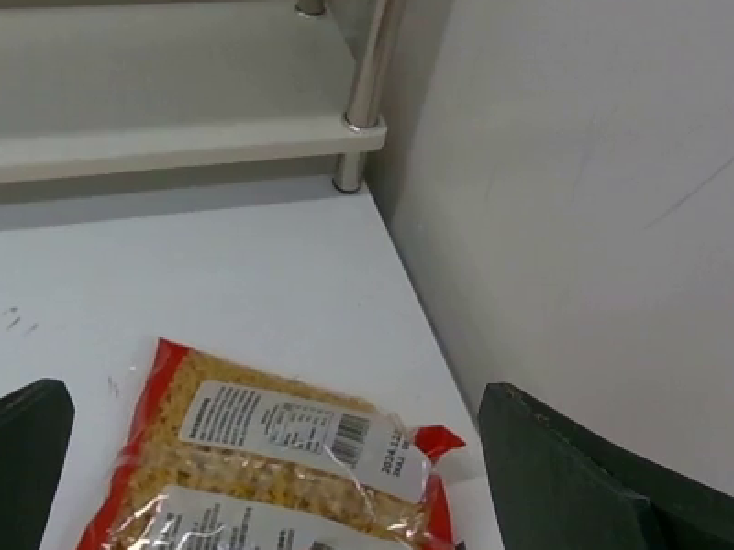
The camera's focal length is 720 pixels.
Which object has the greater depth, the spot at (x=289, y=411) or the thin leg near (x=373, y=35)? The thin leg near (x=373, y=35).
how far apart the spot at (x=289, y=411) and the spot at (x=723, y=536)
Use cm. Around 34.1 centimeters.
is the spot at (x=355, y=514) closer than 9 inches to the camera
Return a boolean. False
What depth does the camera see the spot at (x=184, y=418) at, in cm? Around 40.0 centimeters.
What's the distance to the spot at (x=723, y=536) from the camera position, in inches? Around 2.9 inches.
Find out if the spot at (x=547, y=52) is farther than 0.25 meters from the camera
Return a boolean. True
